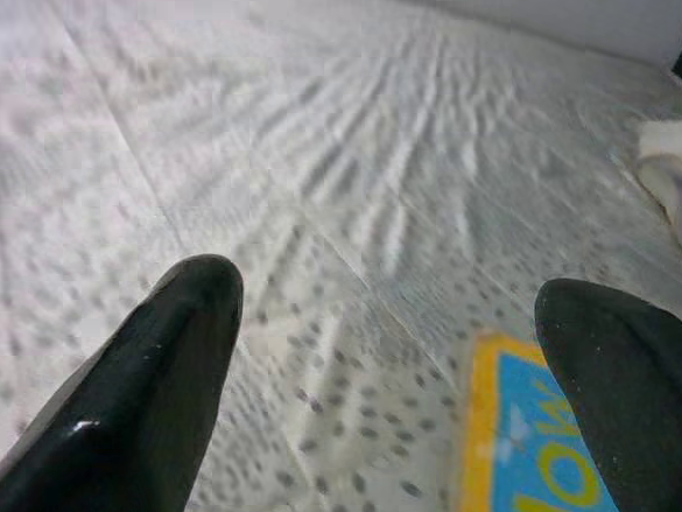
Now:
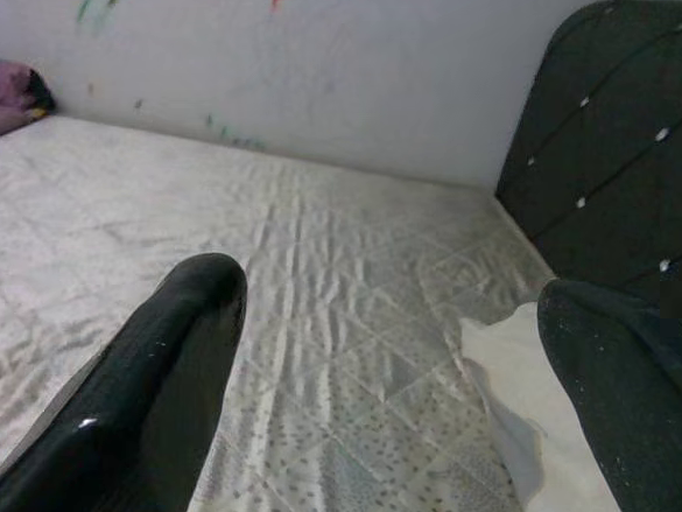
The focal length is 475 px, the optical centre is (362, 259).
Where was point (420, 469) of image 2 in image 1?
[583, 238]
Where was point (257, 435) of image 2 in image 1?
[392, 166]
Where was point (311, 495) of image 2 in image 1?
[452, 220]
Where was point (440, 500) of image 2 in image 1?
[607, 267]
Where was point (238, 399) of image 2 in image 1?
[373, 139]
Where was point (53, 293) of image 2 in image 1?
[194, 39]
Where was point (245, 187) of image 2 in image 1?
[387, 17]
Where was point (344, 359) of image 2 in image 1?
[492, 142]
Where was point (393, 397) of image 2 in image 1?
[549, 179]
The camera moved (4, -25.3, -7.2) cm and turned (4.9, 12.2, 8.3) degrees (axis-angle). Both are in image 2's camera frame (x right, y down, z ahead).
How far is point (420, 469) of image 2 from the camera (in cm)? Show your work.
Same point in image 1: (583, 238)
Lens distortion: small
With the camera's turn undone = (583, 238) rotated by (-4.9, -12.2, -8.3) degrees = (467, 256)
Disparity in y = 256 − 469 = -213 px
Pixels from centre = 256 − 259 = -3 px
Depth = (focal length × move down − pixels from centre × move ahead) / disparity = (475 × (-25.3) − (-3) × (-7.2)) / (-213) = (-12017.5 − 21.6) / (-213) = -12039.1 / (-213) = 56.5 cm
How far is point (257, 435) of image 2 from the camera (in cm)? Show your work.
Same point in image 1: (392, 166)
Lens distortion: small
With the camera's turn undone = (392, 166) rotated by (-4.9, -12.2, -8.3) degrees = (280, 211)
Disparity in y = 211 − 435 = -224 px
Pixels from centre = 211 − 259 = -48 px
Depth = (focal length × move down − pixels from centre × move ahead) / disparity = (475 × (-25.3) − (-48) × (-7.2)) / (-224) = (-12017.5 − 345.6) / (-224) = -12363.1 / (-224) = 55.2 cm
